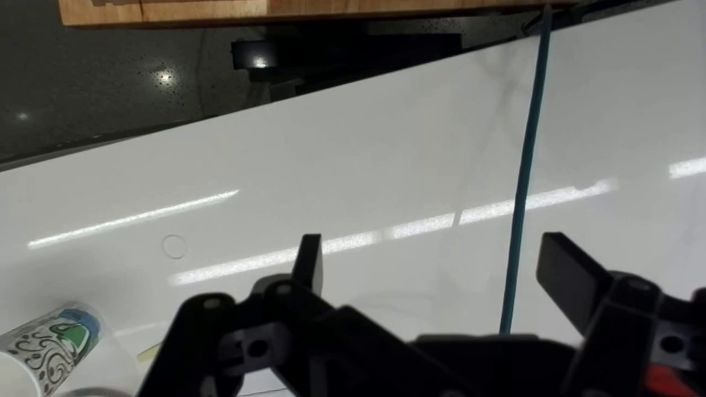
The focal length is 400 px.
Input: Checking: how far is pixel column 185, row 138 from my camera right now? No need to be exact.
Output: The picture puts pixel column 185, row 138 at a depth of 43cm.
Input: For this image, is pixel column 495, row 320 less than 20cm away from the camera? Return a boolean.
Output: False
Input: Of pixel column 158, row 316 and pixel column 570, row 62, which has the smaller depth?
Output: Between pixel column 570, row 62 and pixel column 158, row 316, the nearer to the camera turns out to be pixel column 570, row 62.
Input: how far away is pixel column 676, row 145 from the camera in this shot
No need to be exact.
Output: Measured from the camera, pixel column 676, row 145 is 41cm away.
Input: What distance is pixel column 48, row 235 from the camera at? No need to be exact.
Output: The camera sees pixel column 48, row 235 at a depth of 45cm.
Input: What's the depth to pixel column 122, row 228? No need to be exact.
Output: The distance between the camera and pixel column 122, row 228 comes out to 45cm.
